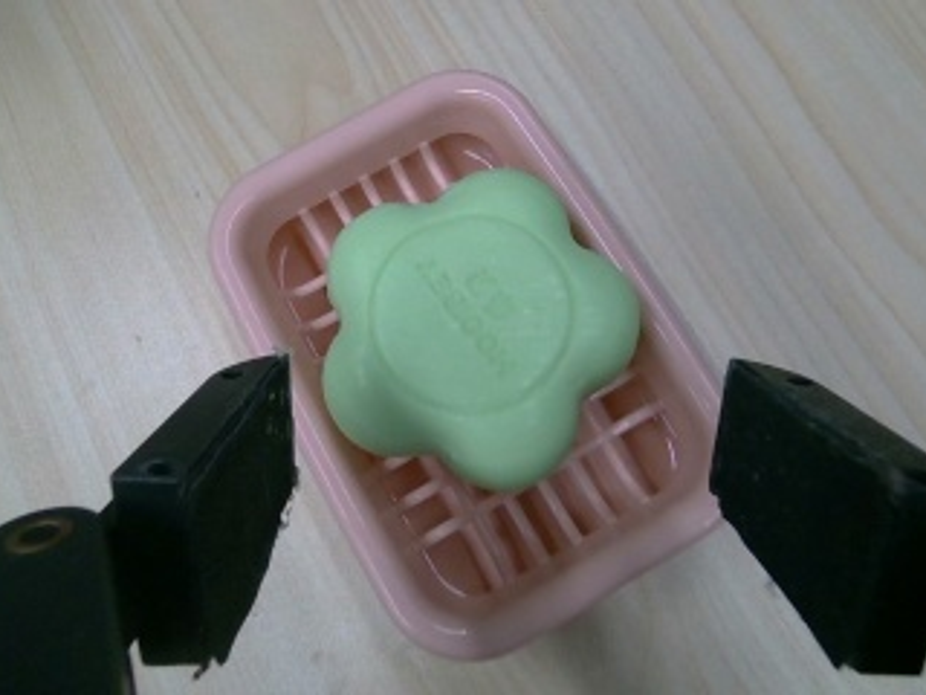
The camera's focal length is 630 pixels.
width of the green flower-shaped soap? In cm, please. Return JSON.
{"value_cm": 6.0}

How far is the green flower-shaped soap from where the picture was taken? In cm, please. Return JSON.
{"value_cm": 11.8}

